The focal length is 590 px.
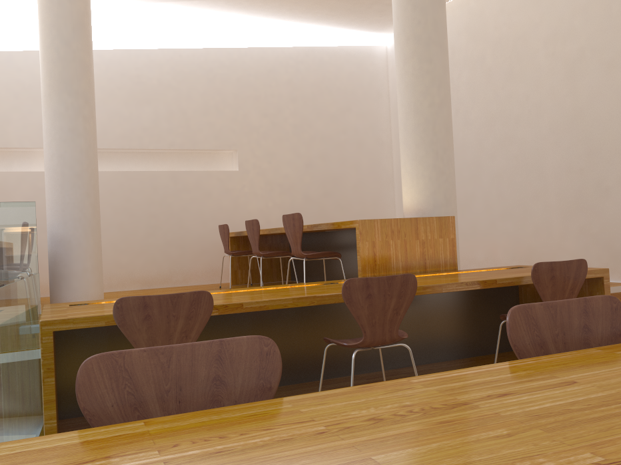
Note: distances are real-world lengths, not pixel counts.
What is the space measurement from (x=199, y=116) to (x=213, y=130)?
24 centimetres

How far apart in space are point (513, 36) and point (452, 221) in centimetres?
287

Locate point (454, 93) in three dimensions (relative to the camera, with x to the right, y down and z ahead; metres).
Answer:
(1.68, -1.62, 6.90)

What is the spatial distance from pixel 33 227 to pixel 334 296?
161 centimetres

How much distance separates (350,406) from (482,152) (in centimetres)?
594

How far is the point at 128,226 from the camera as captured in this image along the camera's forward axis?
679cm

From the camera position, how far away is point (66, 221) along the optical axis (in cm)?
477

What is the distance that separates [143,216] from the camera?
6.86 meters

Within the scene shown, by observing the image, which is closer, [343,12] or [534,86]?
[534,86]

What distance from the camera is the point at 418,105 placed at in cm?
464

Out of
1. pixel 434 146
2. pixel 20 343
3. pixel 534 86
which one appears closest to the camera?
pixel 20 343

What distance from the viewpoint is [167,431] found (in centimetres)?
90

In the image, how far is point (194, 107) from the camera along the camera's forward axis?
23.4ft

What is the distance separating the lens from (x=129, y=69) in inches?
269

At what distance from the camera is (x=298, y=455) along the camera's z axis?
2.54ft

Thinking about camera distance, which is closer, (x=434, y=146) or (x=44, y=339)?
(x=44, y=339)

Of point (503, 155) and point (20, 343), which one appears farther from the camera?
point (503, 155)

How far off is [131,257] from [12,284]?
4652mm

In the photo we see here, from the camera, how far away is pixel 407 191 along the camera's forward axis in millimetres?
4735

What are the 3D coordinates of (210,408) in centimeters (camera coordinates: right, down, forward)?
(-19, 34, 114)

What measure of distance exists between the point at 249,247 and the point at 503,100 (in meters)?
3.19

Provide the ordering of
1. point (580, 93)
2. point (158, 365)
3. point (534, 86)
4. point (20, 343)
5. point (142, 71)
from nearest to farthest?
point (158, 365) < point (20, 343) < point (580, 93) < point (534, 86) < point (142, 71)

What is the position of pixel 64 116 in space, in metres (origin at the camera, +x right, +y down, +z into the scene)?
(-2.01, -0.95, 4.79)
